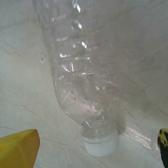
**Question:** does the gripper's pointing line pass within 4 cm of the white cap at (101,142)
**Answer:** Yes

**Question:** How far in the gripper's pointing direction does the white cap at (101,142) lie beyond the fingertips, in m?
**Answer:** About 0.011 m

